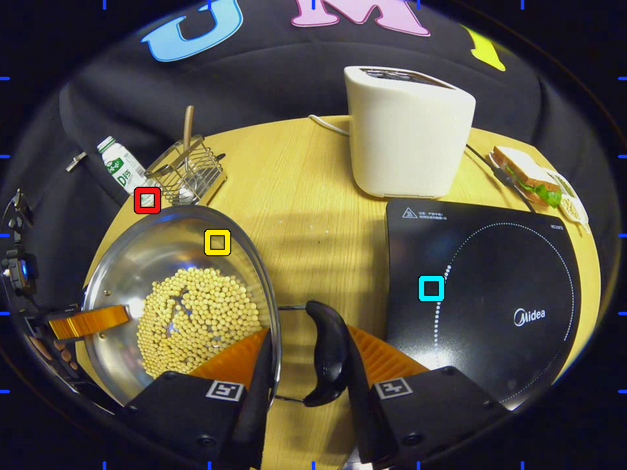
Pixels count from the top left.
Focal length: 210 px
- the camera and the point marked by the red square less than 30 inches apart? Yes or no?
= Yes
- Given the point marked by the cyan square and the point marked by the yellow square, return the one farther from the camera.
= point marked by the yellow square
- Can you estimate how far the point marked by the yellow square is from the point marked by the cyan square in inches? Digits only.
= 7.7
